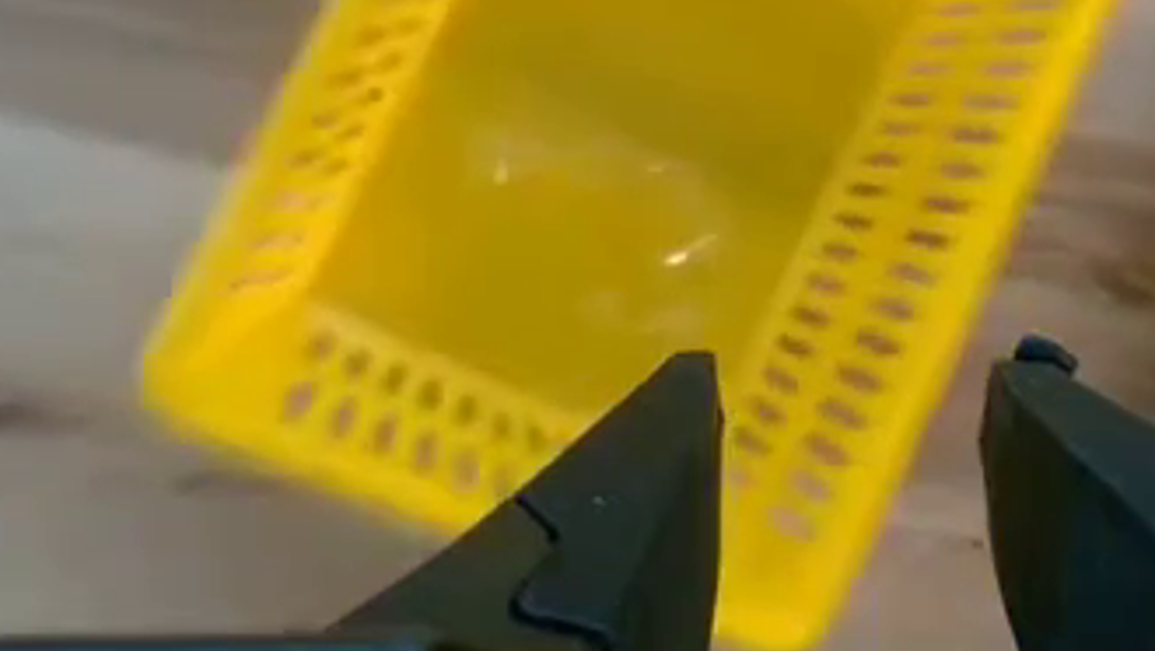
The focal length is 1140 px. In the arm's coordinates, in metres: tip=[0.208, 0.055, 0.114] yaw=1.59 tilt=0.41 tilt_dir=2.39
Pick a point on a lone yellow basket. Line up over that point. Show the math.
Lone yellow basket: at (659, 236)
Spot straight below the gripper: (619, 252)
Gap right in the image ≈ 0.009 m
Gap up in the image ≈ 0.003 m
Image right, in the arm's axes = (cos(yaw), sin(yaw)) = (cos(1.59), sin(1.59)) = (-0.019, 1.000)
Image up, in the arm's axes = (-sin(yaw), cos(yaw)) = (-1.000, -0.019)
Move = gap right * image right + gap up * image up = 0.009 * (-0.019, 1.000) + 0.003 * (-1.000, -0.019) = (-0.003, 0.009) m
Target = tip + move = (0.208, 0.055) + (-0.003, 0.009) = (0.205, 0.064) m
Length of the move = sqrt((-0.003)^2 + 0.009^2) = 0.009 m
Lined up before the move (within 0.02 m)? 0.009 < 0.02, so yes
